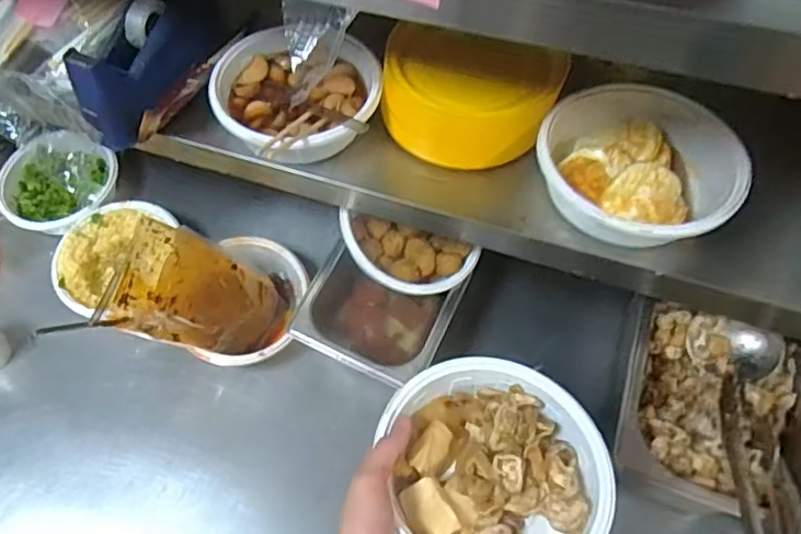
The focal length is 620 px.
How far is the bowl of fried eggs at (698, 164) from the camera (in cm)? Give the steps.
Edges: (537, 166), (752, 166)
Physical span ≈ 19.6 cm
Apparent span = 752 - 537 = 215 px
Depth = focal length · physical span / apparent span = 620 · 19.6 / 215 = 56.5 cm
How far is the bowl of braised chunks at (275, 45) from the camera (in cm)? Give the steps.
Edges: (208, 95), (381, 95)
Physical span ≈ 17.9 cm
Apparent span = 381 - 208 = 173 px
Depth = focal length · physical span / apparent span = 620 · 17.9 / 173 = 64.2 cm
